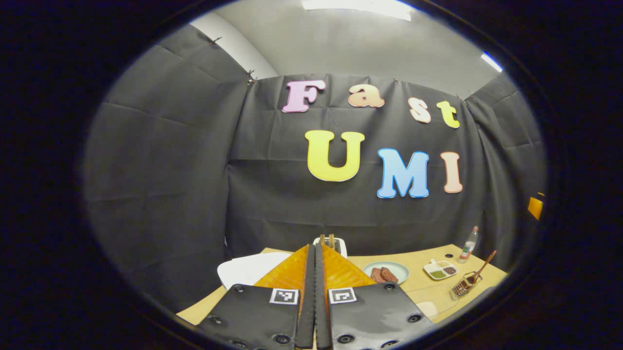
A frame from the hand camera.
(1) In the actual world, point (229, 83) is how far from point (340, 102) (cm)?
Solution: 83.4
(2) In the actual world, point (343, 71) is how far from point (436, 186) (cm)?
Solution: 279.7
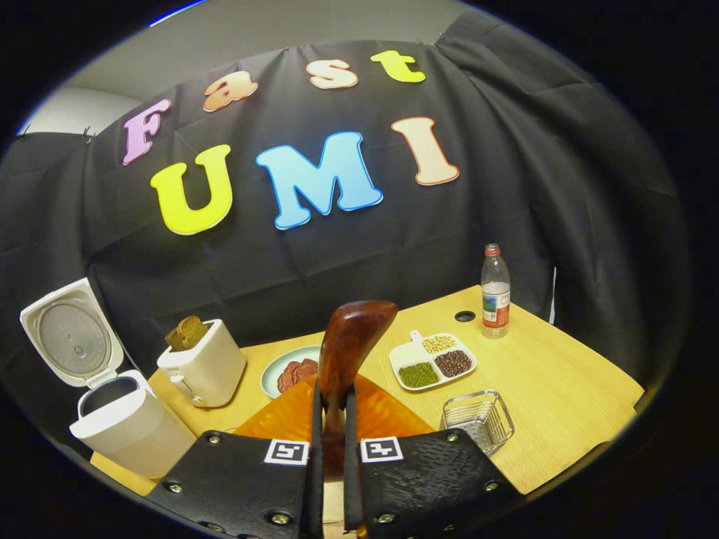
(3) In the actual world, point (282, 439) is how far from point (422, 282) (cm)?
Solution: 80.5
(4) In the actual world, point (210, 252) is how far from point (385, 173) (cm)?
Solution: 67.5
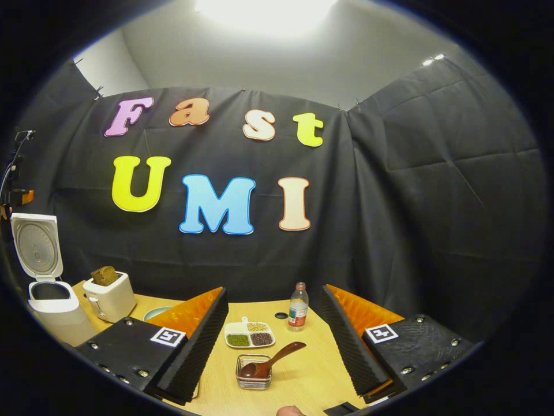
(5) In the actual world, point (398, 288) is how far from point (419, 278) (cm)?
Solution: 11.6
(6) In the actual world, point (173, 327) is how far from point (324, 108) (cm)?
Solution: 150.3
